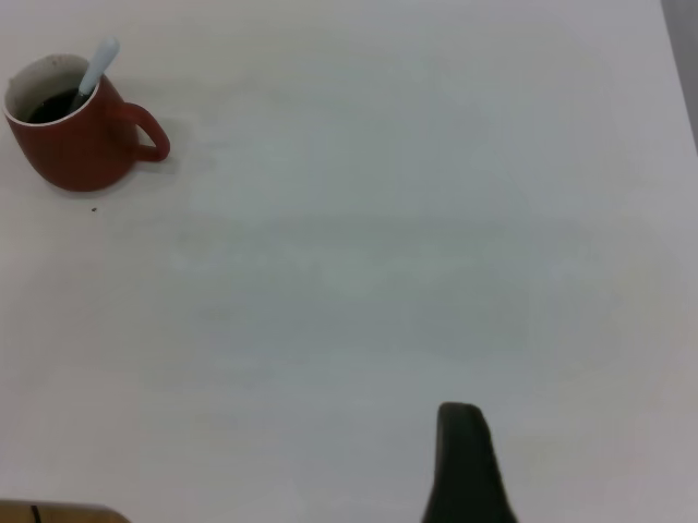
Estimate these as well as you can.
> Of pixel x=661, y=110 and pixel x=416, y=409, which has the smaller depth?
Pixel x=416, y=409.
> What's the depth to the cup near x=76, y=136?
52.2 cm.
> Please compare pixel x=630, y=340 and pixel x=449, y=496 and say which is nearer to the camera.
Pixel x=449, y=496.
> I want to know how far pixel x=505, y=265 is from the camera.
53.1 cm.
